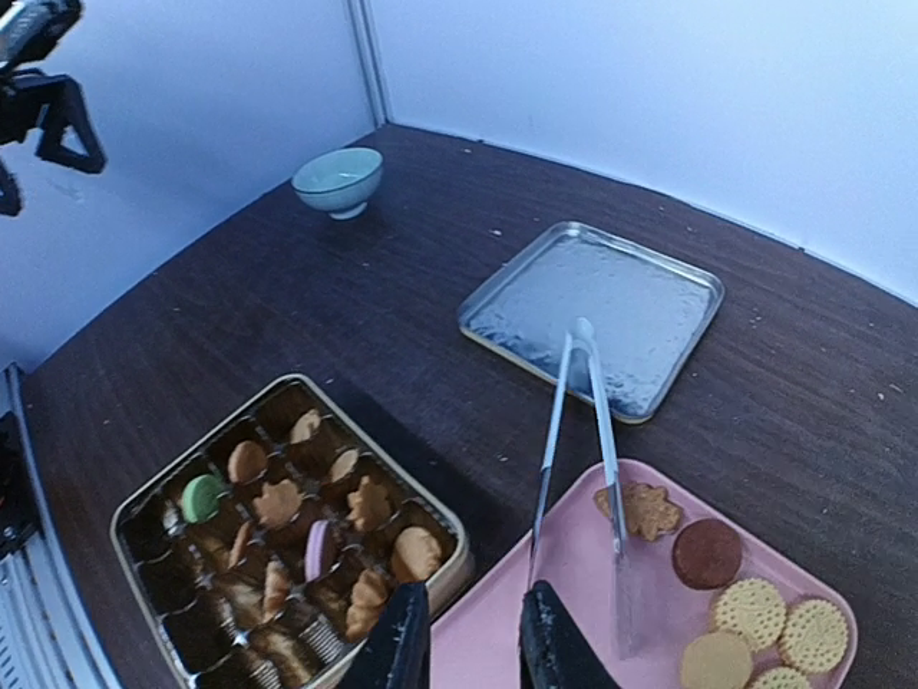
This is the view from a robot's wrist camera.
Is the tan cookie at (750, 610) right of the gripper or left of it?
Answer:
The answer is right.
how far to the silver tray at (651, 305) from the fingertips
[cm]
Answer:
I estimate 36.6 cm.
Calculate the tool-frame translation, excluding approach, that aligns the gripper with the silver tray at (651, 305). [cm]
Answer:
Move the gripper 16.1 cm right and 4.7 cm down.
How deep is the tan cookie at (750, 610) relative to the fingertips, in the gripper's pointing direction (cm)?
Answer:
7.7 cm ahead.
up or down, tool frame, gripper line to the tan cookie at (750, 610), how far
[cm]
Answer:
14.5 cm down.
